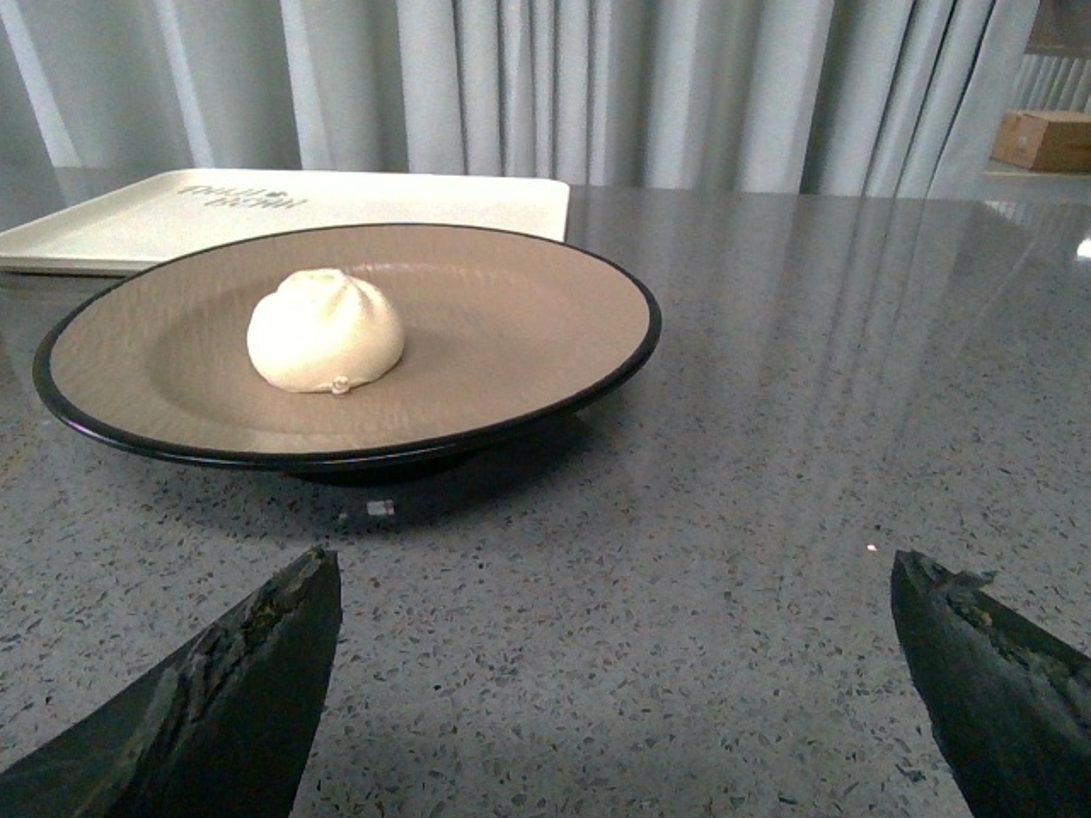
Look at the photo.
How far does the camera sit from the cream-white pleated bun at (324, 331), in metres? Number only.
0.240
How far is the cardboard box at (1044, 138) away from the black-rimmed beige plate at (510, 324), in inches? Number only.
28.6
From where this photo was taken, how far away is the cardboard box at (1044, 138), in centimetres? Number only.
71.5
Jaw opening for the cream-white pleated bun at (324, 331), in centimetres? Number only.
5.7
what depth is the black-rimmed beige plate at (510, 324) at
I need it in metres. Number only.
0.306
